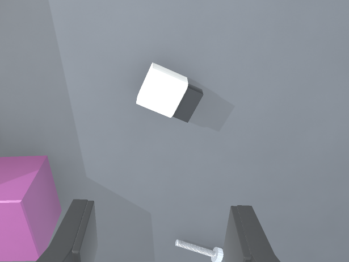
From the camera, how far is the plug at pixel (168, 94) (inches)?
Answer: 8.6
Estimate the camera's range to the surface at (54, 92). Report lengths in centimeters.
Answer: 23.4
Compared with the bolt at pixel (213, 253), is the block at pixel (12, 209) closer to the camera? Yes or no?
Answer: Yes.
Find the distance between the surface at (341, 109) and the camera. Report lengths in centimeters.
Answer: 24.7
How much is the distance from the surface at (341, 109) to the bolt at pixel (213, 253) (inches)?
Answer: 6.7
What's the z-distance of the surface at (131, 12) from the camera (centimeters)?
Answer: 20.9
